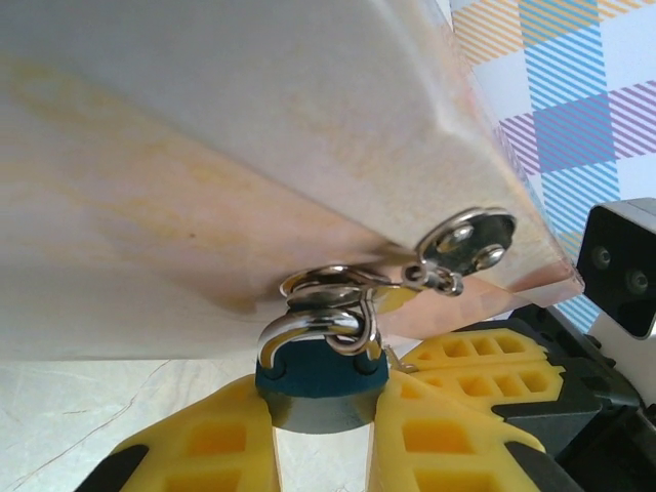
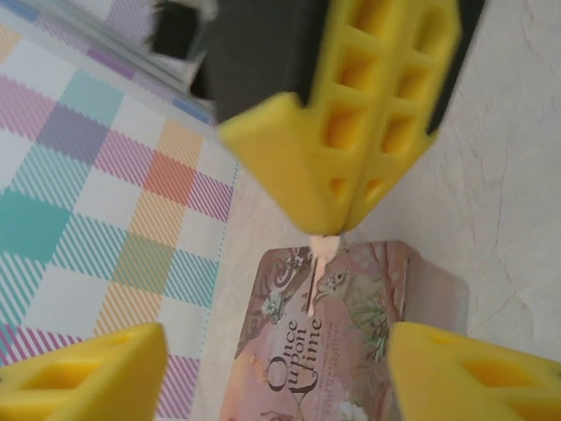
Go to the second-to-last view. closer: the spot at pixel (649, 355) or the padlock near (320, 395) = the padlock near (320, 395)
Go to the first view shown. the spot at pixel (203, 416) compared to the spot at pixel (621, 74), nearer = the spot at pixel (203, 416)
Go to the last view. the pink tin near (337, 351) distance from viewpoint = 23.9 cm
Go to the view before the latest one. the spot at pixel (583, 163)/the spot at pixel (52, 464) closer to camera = the spot at pixel (52, 464)
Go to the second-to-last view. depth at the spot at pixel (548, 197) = 56.5 cm
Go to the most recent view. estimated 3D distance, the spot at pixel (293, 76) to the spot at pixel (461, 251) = 27.5 cm
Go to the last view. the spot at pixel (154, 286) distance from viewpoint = 57.4 cm
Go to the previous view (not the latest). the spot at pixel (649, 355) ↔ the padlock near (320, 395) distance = 14.4 cm
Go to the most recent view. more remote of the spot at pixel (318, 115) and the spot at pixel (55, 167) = the spot at pixel (55, 167)
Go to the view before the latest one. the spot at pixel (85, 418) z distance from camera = 13.1 cm
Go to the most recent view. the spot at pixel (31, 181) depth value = 51.6 cm
